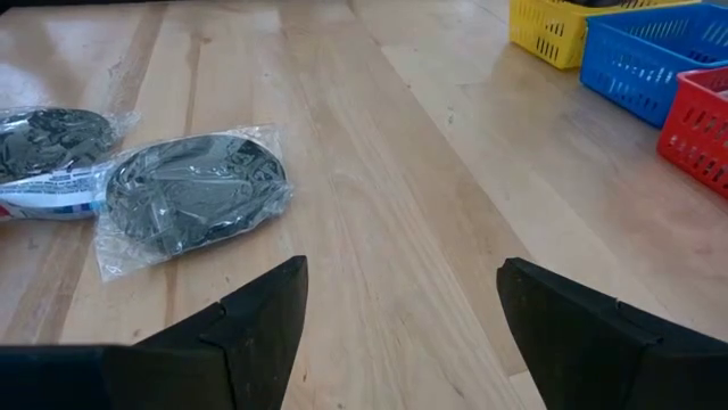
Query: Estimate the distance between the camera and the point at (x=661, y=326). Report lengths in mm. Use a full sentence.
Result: The point at (x=661, y=326) is at a depth of 65 mm.
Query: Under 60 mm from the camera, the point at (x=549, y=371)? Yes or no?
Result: No
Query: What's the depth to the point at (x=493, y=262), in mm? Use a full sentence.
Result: The distance between the lens and the point at (x=493, y=262) is 199 mm.
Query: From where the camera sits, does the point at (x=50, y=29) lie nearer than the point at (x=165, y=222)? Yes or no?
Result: No
